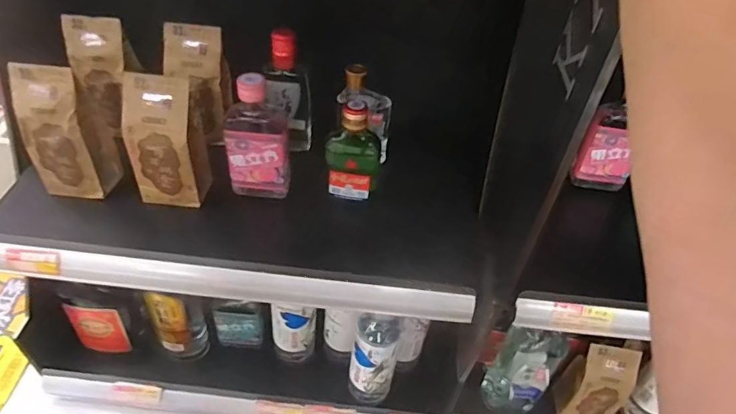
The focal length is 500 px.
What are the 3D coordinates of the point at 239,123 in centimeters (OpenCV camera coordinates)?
(-13.9, -9.0, 54.0)

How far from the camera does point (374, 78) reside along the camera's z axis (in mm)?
635

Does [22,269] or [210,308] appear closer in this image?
[22,269]

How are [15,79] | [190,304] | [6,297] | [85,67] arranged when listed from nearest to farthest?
[15,79]
[85,67]
[190,304]
[6,297]

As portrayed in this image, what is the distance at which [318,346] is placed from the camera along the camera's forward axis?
770mm

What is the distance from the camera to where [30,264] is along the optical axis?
51.2cm

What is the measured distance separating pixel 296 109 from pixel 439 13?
208 millimetres

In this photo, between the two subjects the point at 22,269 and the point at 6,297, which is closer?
the point at 22,269

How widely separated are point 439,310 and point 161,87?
37.1 centimetres

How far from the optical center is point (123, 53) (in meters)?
0.606

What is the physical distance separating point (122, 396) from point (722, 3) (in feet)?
2.574

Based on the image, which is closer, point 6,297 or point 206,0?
point 206,0

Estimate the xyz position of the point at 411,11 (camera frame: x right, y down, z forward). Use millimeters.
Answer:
(53, -236, 604)

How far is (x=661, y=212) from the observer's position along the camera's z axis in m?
0.166

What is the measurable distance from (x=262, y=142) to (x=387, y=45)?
0.205 m

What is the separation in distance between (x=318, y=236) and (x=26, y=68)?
36.8 cm

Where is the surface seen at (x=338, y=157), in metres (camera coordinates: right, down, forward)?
(-0.034, -0.055, 0.565)

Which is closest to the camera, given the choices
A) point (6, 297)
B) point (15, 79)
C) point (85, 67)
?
point (15, 79)

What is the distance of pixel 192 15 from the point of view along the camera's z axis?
2.081ft

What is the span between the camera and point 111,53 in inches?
23.41

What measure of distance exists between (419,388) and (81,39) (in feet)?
2.510

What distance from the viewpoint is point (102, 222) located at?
64.2 centimetres

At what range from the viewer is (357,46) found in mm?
623
